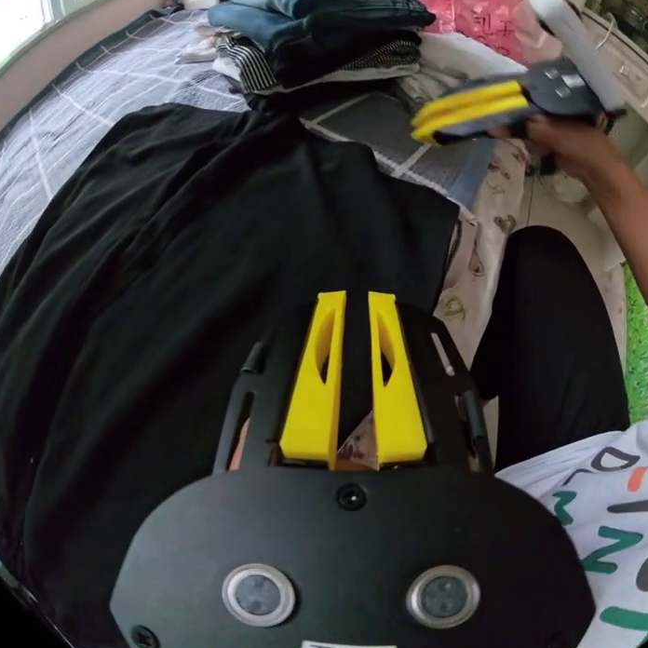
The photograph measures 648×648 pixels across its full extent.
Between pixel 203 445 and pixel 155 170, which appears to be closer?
pixel 203 445

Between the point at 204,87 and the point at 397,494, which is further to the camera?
the point at 204,87

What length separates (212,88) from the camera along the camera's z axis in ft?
1.45

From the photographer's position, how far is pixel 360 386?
9.85 inches

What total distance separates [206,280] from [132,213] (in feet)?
0.63

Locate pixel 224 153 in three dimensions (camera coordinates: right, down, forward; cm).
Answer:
(-15.6, -24.7, 32.4)

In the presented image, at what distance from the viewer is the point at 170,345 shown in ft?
0.84

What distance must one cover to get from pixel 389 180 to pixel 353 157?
6.7 centimetres

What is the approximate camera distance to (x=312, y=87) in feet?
1.23

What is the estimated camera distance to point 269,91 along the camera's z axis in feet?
1.14

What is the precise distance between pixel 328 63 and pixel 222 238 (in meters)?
0.36

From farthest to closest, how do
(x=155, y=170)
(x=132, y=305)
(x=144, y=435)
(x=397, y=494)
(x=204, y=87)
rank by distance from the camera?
(x=204, y=87)
(x=155, y=170)
(x=132, y=305)
(x=144, y=435)
(x=397, y=494)

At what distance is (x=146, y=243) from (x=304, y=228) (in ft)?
0.71

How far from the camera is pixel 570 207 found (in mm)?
1132

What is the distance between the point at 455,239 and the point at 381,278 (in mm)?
141

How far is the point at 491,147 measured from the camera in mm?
405

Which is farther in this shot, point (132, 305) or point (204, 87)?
point (204, 87)

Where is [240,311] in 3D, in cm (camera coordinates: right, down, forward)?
(-9.0, -1.2, 27.5)

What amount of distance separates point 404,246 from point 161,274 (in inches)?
12.03

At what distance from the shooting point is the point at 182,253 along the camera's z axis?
0.30m

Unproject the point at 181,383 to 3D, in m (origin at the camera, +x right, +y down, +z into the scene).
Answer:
(-0.146, 0.062, 0.245)

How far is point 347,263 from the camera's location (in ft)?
0.96

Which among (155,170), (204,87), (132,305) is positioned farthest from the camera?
(204,87)
